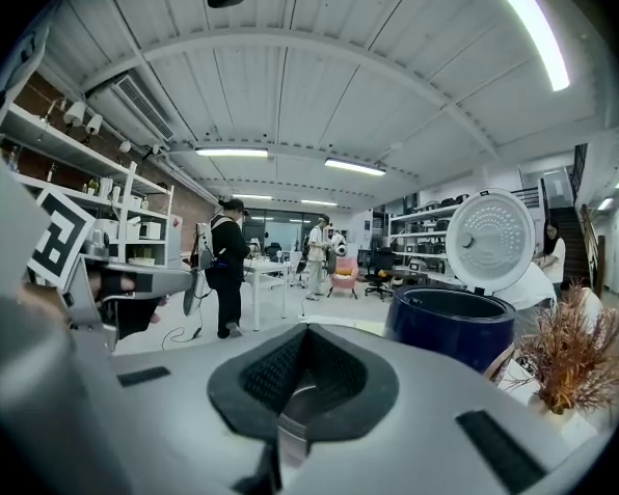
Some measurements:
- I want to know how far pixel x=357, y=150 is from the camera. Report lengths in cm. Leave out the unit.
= 258.2
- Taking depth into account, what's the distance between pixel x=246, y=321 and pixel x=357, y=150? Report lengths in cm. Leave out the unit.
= 336.8
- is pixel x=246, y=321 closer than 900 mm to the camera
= Nope.
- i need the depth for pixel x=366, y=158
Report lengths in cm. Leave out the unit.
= 278.1
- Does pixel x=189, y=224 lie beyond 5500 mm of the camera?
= Nope.
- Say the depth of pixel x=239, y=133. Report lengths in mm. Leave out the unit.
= 2165
